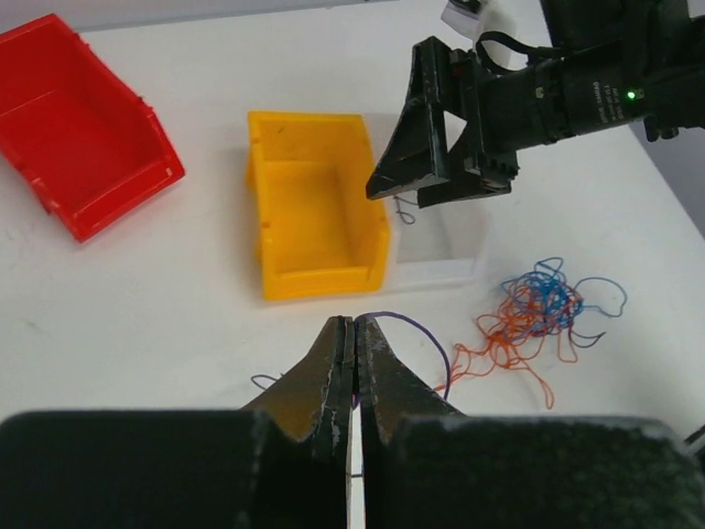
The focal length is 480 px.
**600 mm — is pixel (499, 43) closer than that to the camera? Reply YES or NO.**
YES

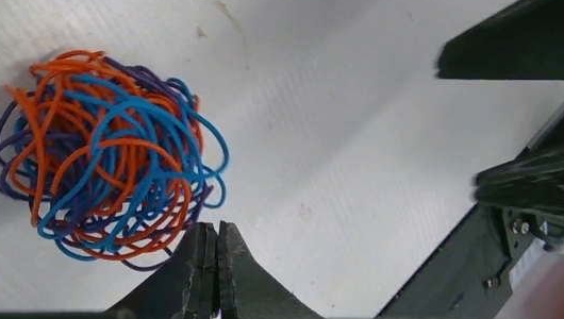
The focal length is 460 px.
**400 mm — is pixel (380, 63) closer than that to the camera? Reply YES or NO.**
YES

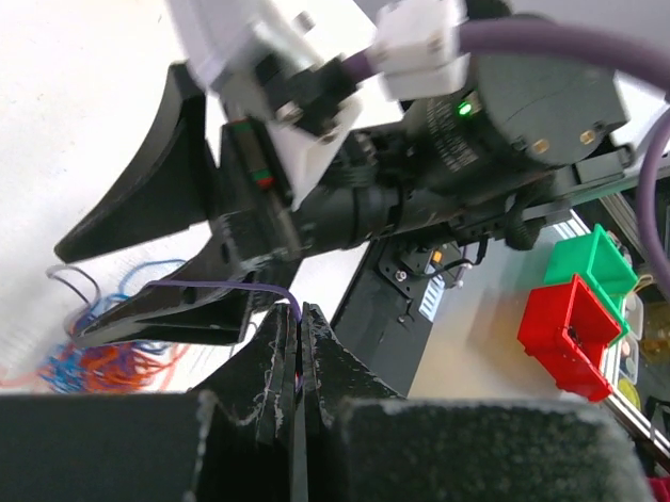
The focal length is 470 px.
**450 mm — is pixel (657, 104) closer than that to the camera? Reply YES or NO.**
YES

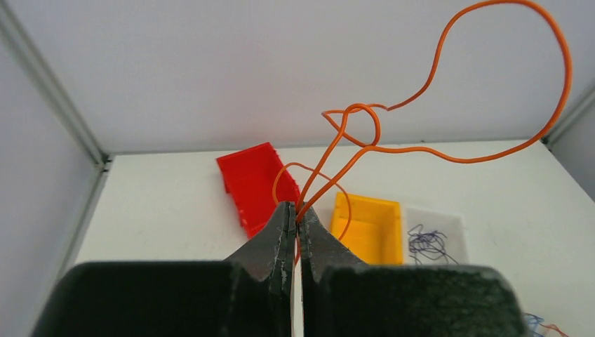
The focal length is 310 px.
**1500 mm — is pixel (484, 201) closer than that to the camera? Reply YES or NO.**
YES

